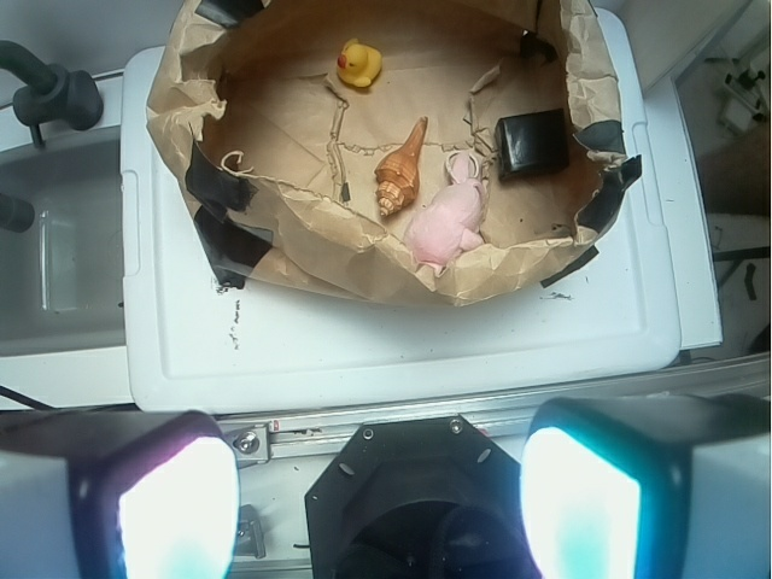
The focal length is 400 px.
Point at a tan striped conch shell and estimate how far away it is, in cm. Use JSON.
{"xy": [402, 171], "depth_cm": 26.9}
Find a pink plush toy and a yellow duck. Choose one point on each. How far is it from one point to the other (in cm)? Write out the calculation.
Pink plush toy: pixel (444, 220), depth ≈ 25.9 cm
Yellow duck: pixel (358, 63), depth ≈ 28.3 cm
Offset in the image plane ≈ 13.2 cm
Depth offset = 28.3 − 25.9 = 2.4 cm
Straight-line distance = √(offset in the image plane² + depth offset²) = √(13.2² + 2.4²) = 13.4 cm
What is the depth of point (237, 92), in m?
0.298
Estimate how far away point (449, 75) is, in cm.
29.7
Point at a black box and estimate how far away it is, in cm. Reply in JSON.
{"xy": [532, 142], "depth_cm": 27.0}
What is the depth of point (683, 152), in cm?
29.1
